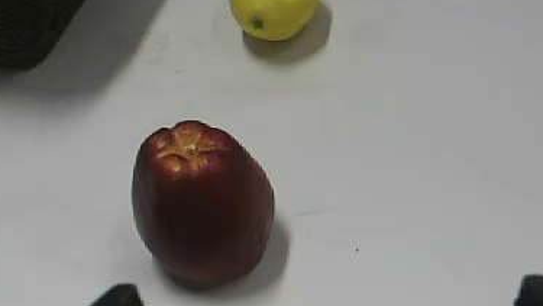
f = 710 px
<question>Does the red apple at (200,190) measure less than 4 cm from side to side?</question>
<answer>No</answer>
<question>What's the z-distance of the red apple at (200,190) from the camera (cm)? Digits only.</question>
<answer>33.4</answer>
